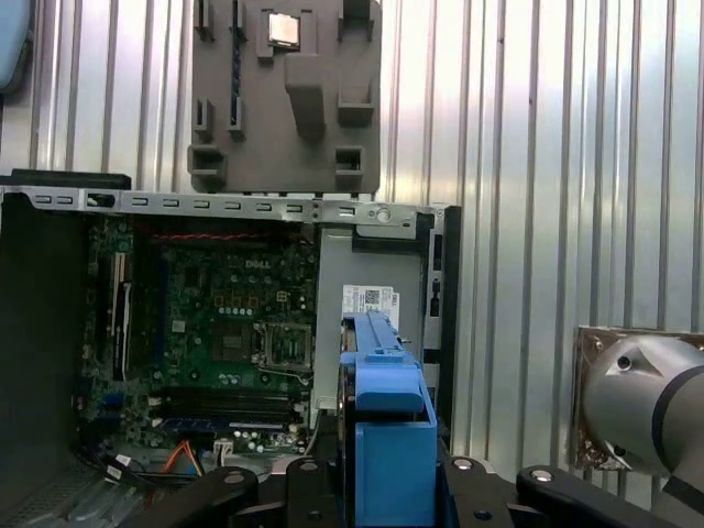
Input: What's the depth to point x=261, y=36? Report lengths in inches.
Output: 18.7 inches
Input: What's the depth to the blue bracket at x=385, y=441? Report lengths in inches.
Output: 4.5 inches
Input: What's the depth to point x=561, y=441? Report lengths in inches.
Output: 19.4 inches
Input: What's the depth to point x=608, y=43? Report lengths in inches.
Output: 19.8 inches
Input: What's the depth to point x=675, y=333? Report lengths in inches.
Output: 19.2 inches
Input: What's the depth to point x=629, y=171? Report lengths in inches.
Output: 19.7 inches
